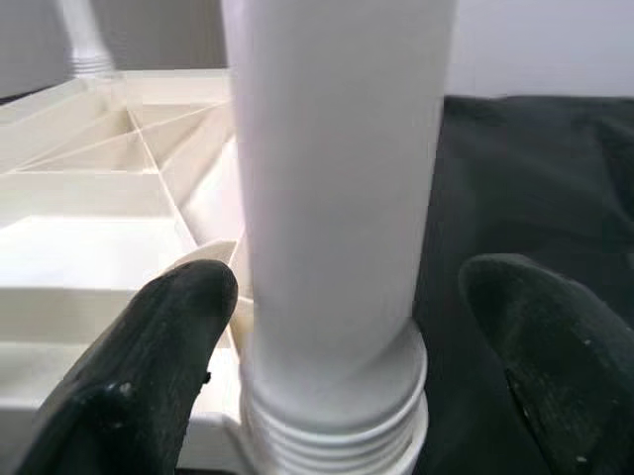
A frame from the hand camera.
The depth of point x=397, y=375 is 9.0 centimeters.
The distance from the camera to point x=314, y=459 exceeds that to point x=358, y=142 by 2.3 centimeters.
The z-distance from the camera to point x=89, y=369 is 5.8 centimeters.
